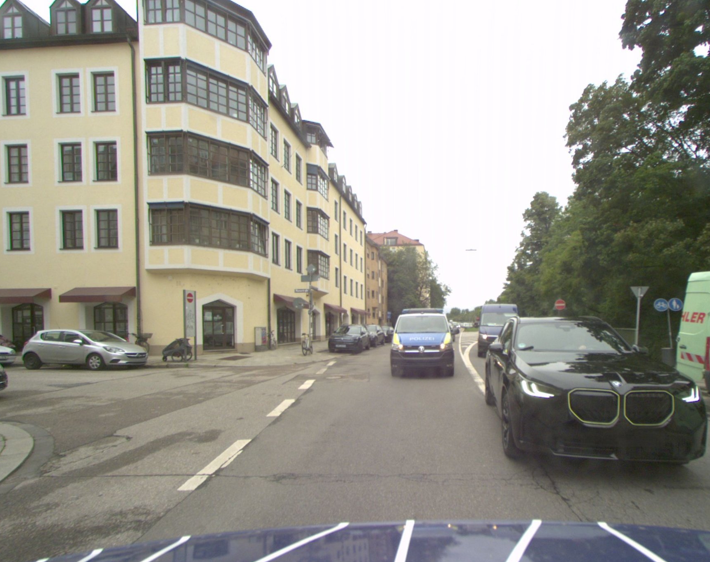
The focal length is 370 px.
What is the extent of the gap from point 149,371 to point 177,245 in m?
6.21

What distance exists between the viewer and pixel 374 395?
28.3ft

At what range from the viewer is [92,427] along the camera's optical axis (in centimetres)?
691

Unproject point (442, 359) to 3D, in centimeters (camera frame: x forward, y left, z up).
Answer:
(1018, -254, -220)

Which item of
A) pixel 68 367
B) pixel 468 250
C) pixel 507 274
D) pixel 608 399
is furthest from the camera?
pixel 507 274

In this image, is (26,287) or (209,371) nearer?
(209,371)

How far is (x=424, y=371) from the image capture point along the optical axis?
9926mm

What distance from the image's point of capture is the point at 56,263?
20423 mm

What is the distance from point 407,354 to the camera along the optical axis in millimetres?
10146

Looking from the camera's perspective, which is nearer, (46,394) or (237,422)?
(237,422)

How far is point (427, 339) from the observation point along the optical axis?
1065cm

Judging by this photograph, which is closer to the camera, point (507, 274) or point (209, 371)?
point (209, 371)

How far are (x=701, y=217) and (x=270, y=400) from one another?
20581 millimetres

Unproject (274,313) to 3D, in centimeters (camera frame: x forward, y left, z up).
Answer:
(2289, 450, -197)

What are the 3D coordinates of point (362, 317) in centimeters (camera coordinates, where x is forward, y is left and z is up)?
(4906, -141, -487)

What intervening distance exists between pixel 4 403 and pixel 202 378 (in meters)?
4.38

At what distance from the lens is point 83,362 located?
1420 centimetres

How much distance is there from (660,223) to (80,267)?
86.8ft

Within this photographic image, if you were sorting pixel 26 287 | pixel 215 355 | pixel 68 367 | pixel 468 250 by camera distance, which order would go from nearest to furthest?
pixel 68 367, pixel 215 355, pixel 26 287, pixel 468 250

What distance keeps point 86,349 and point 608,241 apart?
72.4 ft

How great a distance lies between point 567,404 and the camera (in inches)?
131

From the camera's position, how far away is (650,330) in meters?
21.1

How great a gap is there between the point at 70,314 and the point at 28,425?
48.5ft
